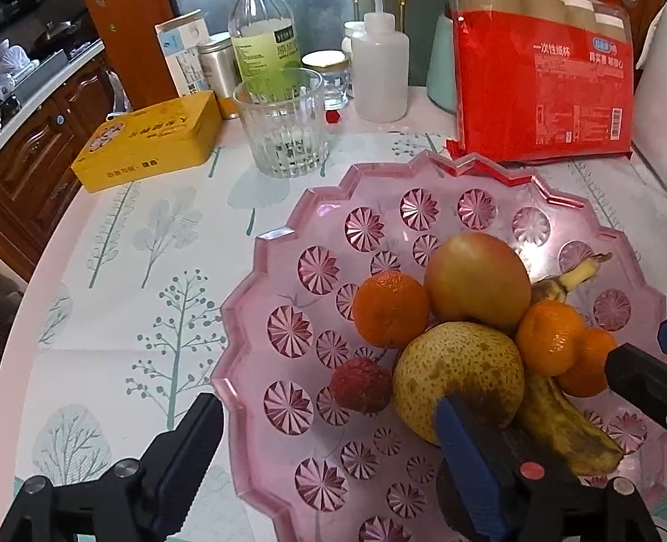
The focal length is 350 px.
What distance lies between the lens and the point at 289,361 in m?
0.181

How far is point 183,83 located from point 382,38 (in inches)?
10.63

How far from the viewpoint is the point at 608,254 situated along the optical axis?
0.609 ft

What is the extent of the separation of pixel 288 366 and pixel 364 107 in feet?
1.021

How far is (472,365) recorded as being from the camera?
0.148m

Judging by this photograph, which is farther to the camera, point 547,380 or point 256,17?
point 256,17

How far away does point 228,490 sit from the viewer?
0.177m

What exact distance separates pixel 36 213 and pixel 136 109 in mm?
821

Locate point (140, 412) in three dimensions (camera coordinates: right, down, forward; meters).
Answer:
(-0.140, 0.099, 0.208)

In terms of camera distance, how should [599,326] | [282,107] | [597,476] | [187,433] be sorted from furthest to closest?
[282,107] → [599,326] → [597,476] → [187,433]

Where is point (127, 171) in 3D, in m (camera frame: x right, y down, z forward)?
(-0.242, -0.125, 0.350)

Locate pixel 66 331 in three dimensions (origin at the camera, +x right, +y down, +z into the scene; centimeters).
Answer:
(-25.1, 4.9, 25.2)

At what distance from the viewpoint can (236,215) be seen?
1.005ft

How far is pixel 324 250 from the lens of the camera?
215mm

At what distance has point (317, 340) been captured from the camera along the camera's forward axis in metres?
0.198

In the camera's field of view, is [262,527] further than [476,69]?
No

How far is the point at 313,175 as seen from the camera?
0.330 meters

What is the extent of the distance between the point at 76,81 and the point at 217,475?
5.205 ft

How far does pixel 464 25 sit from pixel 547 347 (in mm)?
266

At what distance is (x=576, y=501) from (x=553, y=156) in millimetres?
354

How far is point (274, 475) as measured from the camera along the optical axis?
132mm

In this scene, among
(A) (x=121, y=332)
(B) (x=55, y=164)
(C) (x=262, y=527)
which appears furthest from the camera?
(B) (x=55, y=164)

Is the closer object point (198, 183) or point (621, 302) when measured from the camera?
point (621, 302)
